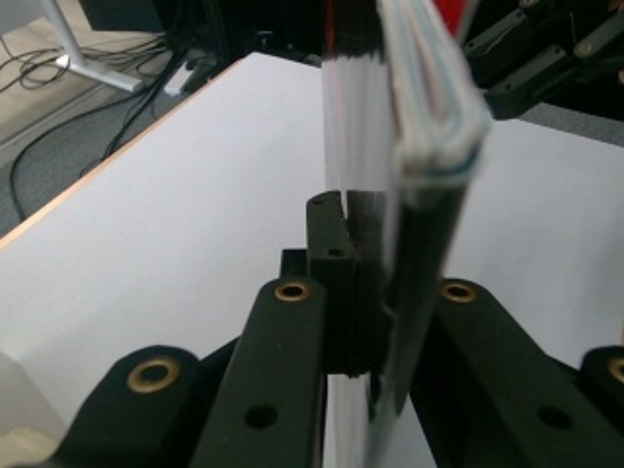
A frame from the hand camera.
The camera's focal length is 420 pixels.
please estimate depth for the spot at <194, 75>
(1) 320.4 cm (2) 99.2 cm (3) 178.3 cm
(3) 178.3 cm
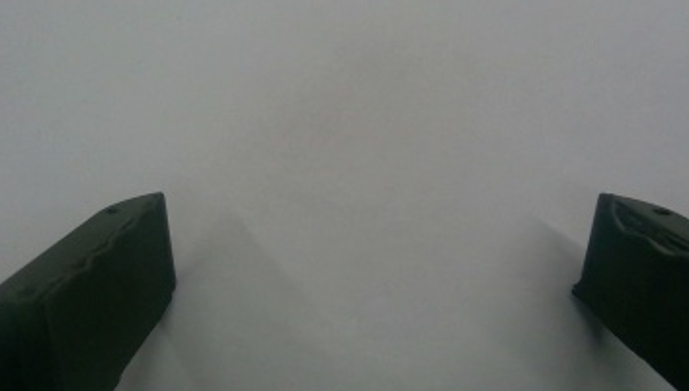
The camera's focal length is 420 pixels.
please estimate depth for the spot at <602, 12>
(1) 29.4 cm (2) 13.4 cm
(2) 13.4 cm
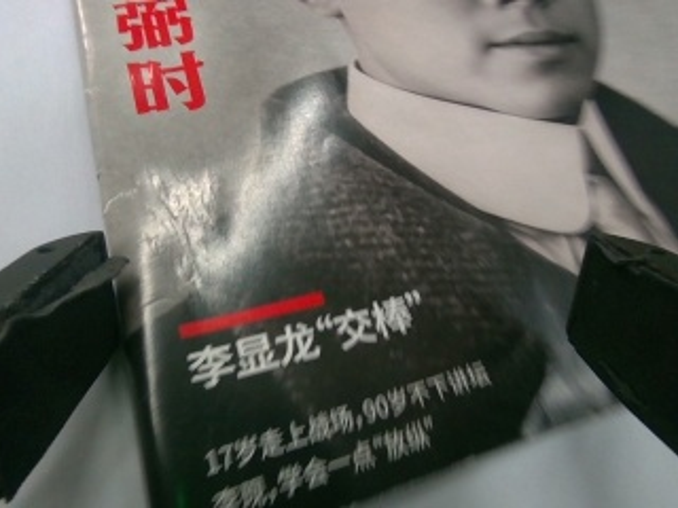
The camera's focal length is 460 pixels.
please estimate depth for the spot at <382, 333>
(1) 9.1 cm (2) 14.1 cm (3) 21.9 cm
(1) 9.1 cm
